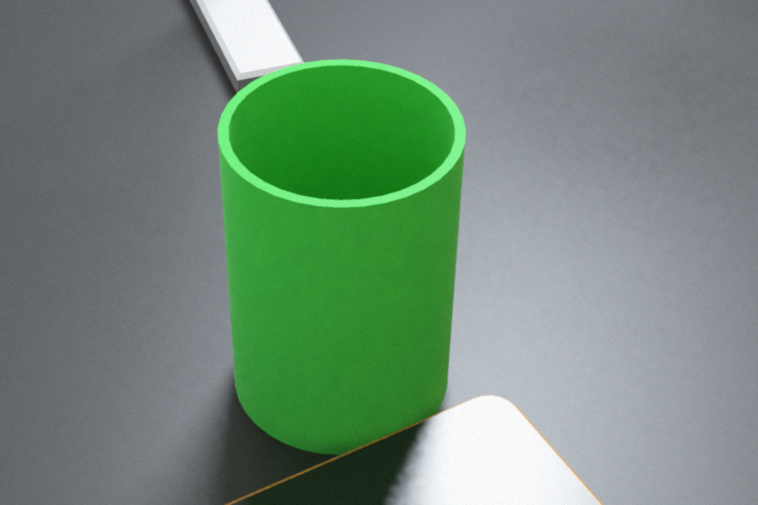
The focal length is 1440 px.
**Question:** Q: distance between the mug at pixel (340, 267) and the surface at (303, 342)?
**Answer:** 3.3 centimetres.

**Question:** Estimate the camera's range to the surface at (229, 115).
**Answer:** 42.0 centimetres.

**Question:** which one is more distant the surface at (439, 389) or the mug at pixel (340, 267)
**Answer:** The surface at (439, 389).

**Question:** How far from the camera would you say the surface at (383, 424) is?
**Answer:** 45.0 centimetres.

